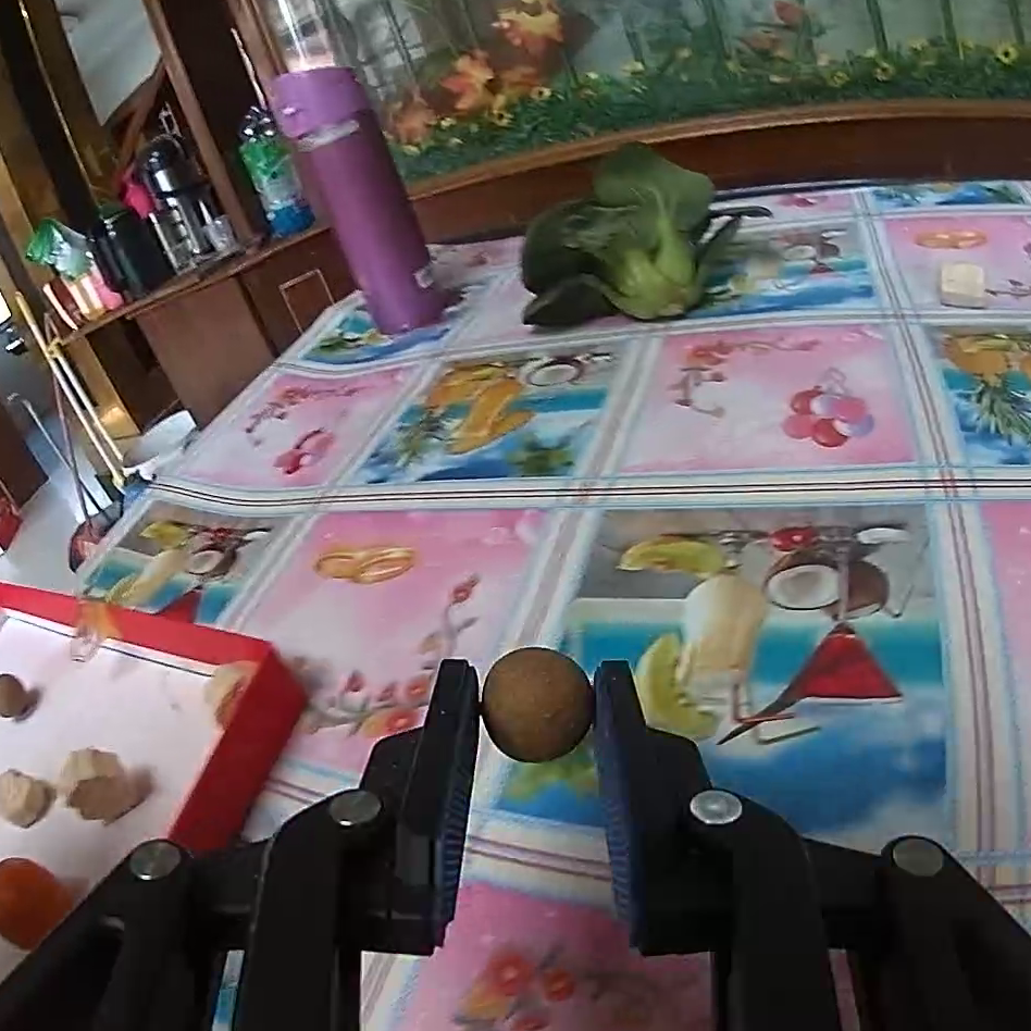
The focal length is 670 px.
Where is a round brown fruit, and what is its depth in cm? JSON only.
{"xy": [538, 700], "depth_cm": 11.1}
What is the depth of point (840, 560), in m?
0.207
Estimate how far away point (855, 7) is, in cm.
87.2
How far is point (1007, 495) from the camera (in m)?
0.200
